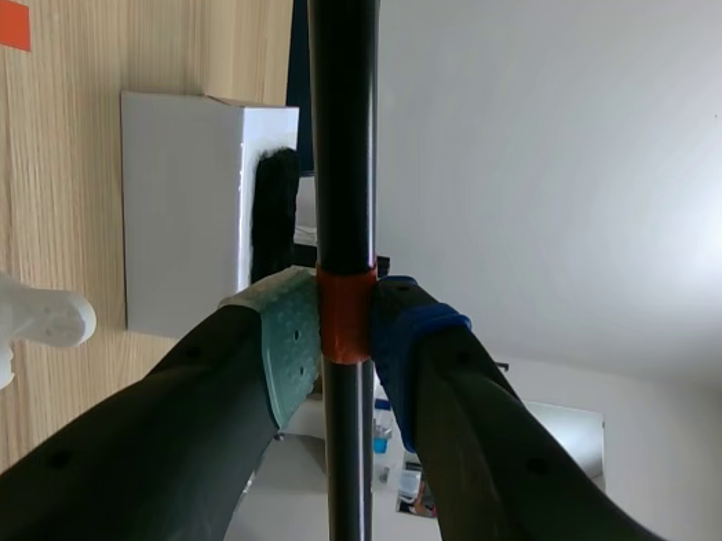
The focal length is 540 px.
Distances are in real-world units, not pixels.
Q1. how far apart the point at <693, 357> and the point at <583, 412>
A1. around 0.55 meters

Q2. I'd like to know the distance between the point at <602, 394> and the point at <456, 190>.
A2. around 1.45 meters

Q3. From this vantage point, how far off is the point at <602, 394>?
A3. around 2.54 meters

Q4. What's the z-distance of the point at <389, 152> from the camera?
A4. around 1.68 meters

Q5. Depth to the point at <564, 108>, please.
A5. around 1.41 meters

